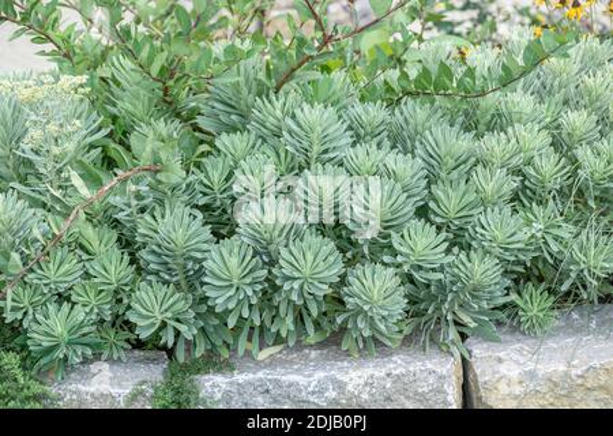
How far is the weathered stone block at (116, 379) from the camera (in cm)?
254.9
